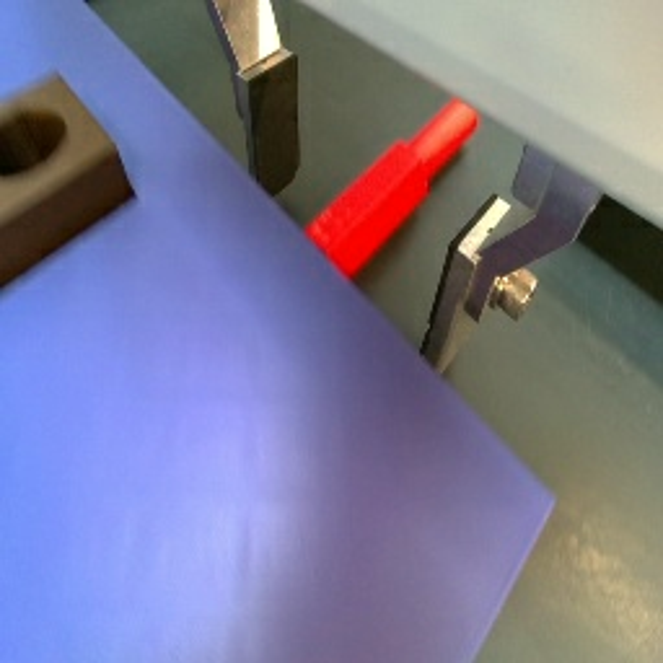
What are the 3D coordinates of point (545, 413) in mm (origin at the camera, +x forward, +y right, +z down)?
(135, 74, 20)

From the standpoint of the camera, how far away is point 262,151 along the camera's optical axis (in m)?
0.162

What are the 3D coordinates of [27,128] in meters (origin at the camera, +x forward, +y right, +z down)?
(0.096, -0.071, -0.037)

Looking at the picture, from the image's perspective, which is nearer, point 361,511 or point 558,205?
point 361,511

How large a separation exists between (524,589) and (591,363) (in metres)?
0.068

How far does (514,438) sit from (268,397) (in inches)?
3.65

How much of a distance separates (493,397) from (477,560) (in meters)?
0.081

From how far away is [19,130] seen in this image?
96mm

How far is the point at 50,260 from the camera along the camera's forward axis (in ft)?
0.290

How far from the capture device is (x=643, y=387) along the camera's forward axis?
0.141 m

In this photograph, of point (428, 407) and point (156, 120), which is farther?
point (156, 120)

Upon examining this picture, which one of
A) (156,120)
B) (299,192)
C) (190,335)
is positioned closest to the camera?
(190,335)

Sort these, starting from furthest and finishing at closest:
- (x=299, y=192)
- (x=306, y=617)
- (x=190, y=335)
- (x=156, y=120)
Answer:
(x=299, y=192) > (x=156, y=120) > (x=190, y=335) > (x=306, y=617)

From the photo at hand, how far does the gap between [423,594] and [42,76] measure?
5.57 inches

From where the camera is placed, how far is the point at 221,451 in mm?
71

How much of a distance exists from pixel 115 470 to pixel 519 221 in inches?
3.78

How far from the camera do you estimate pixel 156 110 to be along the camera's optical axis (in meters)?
0.112

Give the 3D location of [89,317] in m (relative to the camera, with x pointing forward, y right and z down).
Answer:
(0.082, -0.048, -0.003)

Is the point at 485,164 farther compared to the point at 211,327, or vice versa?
the point at 485,164

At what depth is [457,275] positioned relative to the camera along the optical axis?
0.109 meters

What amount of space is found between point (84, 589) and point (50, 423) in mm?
24

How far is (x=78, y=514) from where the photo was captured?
0.066 m

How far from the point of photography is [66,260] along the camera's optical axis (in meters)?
0.089
